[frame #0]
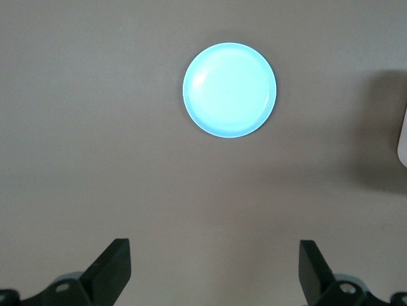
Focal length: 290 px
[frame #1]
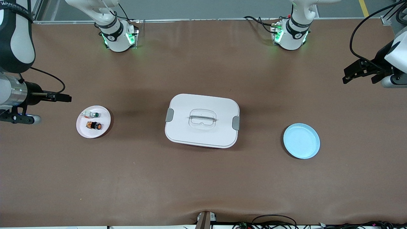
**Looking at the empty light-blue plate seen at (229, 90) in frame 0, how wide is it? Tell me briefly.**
I'd say 18.8 cm.

